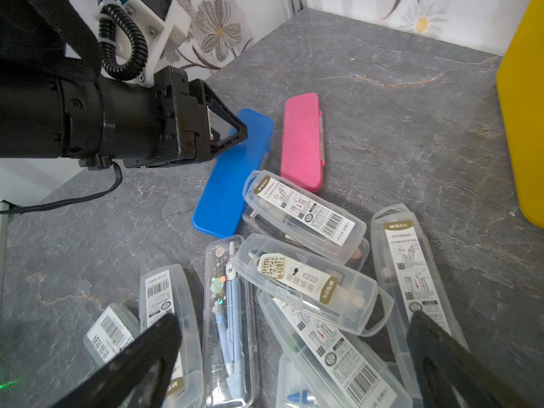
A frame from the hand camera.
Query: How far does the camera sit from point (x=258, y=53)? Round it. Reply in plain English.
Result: About 0.50 metres.
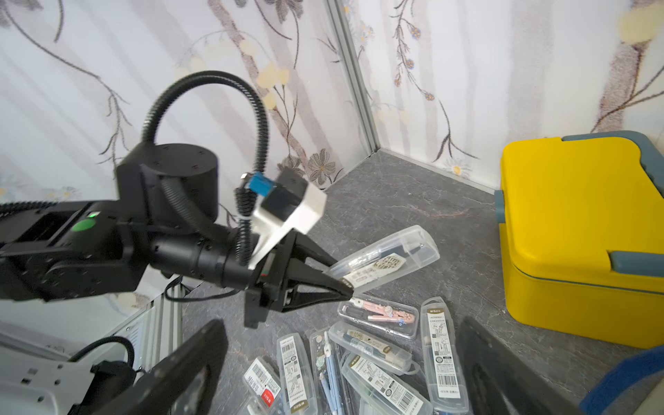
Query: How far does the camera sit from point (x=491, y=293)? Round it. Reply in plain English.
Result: About 0.38 metres.
